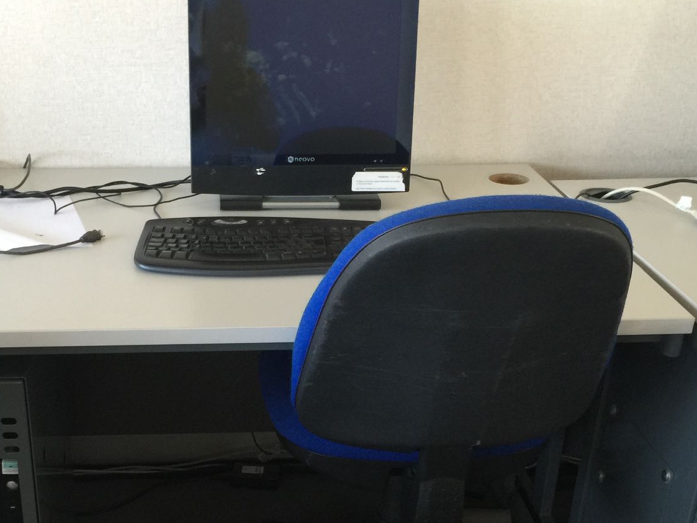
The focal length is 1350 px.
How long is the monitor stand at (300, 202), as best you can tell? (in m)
0.29 m.
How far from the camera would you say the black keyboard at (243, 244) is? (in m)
2.15 m.
